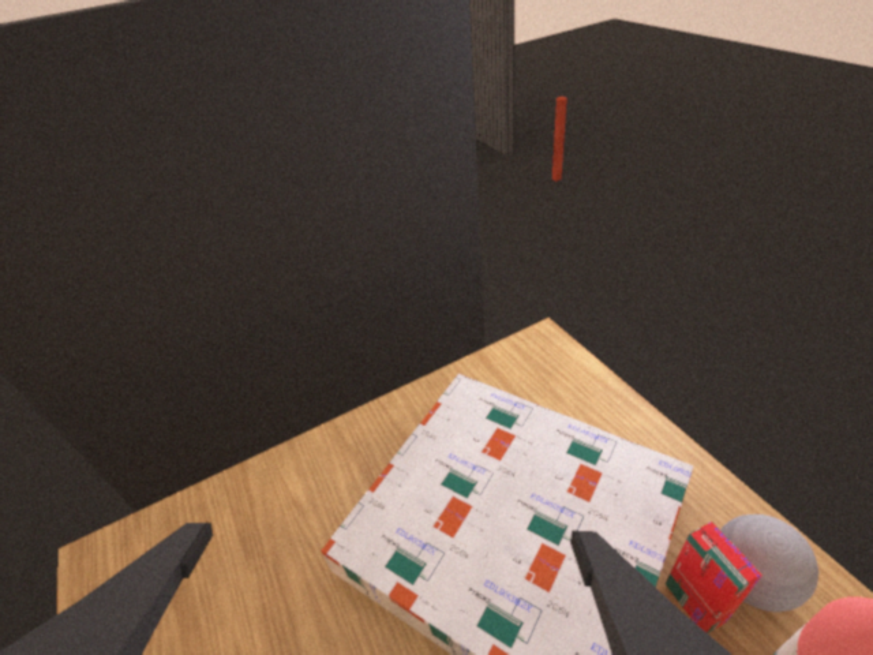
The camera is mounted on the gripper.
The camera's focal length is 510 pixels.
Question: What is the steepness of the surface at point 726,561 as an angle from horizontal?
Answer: 1°.

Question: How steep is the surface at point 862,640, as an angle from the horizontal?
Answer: 62°.

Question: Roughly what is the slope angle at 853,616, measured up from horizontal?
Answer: 62°.

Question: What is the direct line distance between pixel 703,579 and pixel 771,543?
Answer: 2 inches.

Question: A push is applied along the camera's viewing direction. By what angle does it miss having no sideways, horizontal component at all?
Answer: 48°.

